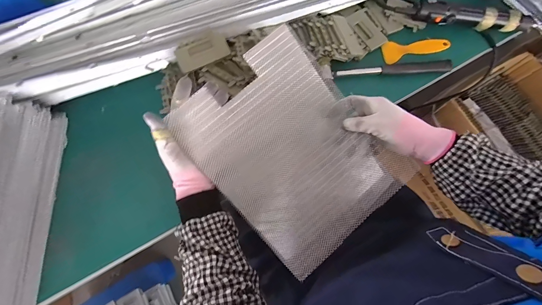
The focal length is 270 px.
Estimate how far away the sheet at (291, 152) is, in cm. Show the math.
Edge pixels: (203, 85), (346, 238)
True span: about 34.4 cm
Span in pixels = sqrt((346 - 203)^2 + (238 - 85)^2) = 209 px
Depth = focal length * true span / span in pixels = 270 * 34.4 / 209 = 44.4 cm
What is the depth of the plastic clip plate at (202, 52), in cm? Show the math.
Edge pixels: (177, 63), (226, 41)
True span: about 9.0 cm
Span in pixels = sqrt((226 - 177)^2 + (63 - 41)^2) = 54 px
Depth = focal length * true span / span in pixels = 270 * 9.0 / 54 = 45.0 cm
